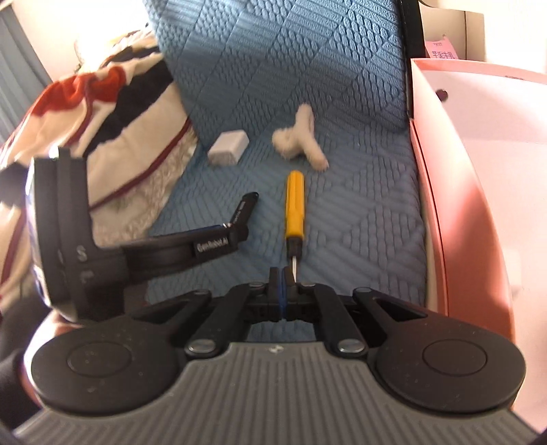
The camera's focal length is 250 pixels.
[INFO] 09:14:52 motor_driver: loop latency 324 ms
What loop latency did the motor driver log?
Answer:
324 ms
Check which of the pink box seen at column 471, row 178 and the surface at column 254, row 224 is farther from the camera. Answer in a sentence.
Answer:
My answer is the surface at column 254, row 224.
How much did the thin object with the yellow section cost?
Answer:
I can't tell its price from a photo.
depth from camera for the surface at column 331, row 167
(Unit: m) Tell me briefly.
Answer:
Around 0.313 meters.
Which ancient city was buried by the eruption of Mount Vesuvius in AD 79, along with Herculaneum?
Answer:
Pompeii
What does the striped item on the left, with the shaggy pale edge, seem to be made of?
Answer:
Woven or knitted fabric
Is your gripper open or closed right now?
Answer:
Open
